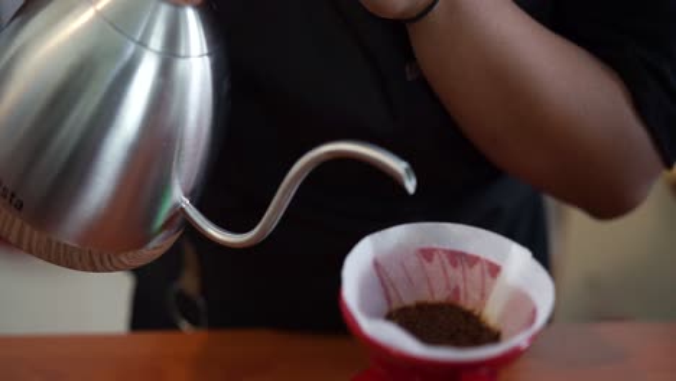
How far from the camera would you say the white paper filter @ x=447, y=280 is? Its depth is about 0.706 metres.
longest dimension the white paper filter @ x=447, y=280 Roughly 0.118 metres.
